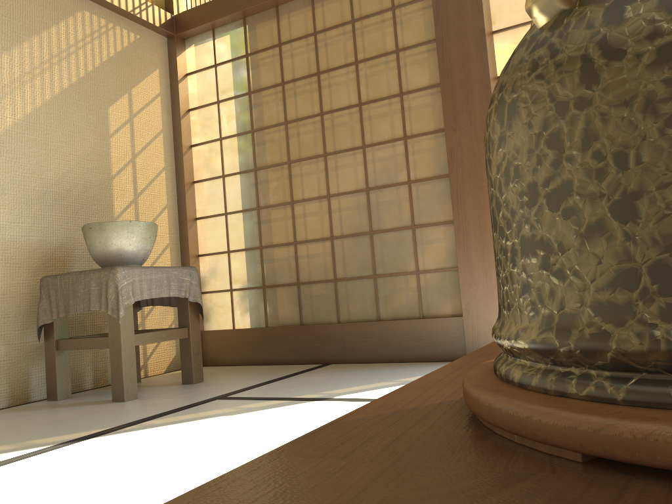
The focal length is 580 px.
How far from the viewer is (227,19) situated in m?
3.78

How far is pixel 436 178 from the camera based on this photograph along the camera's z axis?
3.14m

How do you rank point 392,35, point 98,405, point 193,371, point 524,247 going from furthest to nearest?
point 392,35
point 193,371
point 98,405
point 524,247

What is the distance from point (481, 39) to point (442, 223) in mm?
956

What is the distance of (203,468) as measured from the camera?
1.40m

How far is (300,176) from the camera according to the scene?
11.7 feet

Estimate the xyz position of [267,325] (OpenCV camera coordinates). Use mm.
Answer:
(-428, 457, 3632)

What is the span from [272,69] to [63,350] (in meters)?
2.06

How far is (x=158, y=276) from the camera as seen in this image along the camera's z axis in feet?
9.04

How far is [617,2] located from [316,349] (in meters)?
3.31

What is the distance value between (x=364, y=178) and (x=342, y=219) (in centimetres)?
27

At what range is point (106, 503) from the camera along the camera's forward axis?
1.20m

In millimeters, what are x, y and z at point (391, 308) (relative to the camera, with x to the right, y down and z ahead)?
(310, 313, 3251)

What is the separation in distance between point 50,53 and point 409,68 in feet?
6.41

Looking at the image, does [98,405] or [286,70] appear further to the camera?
[286,70]

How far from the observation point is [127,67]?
3.62 metres

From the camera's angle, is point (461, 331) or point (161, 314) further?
point (161, 314)

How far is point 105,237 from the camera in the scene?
2744 millimetres

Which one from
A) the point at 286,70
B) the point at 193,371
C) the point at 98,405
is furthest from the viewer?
the point at 286,70

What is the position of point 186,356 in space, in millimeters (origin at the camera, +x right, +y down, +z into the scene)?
(-752, 527, 2931)

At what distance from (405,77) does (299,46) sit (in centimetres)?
75

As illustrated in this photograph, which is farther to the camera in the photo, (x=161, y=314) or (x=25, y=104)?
(x=161, y=314)

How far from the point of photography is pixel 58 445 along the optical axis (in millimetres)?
1771
